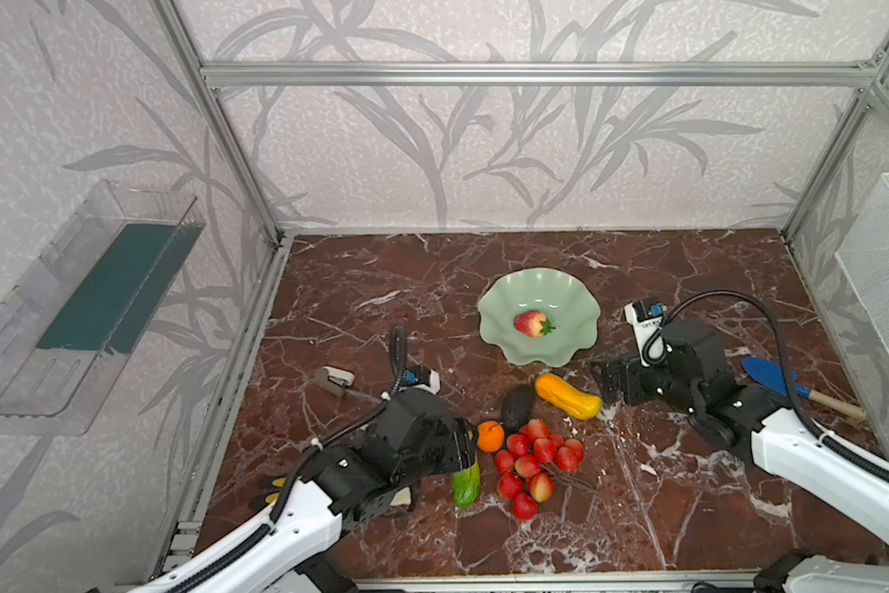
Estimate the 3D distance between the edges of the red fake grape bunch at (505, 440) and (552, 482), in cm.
9.8
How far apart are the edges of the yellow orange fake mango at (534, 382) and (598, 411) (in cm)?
11.9
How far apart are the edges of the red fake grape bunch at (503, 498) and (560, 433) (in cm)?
13.3
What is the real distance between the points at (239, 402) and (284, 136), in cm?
51.6
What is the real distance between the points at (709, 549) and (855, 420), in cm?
36.4
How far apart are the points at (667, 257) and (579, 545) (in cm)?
63.8
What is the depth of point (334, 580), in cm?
66.4
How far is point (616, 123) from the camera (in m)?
1.075
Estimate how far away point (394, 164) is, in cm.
114.0
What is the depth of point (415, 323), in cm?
108.0
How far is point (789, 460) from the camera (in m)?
0.553
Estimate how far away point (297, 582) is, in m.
0.635
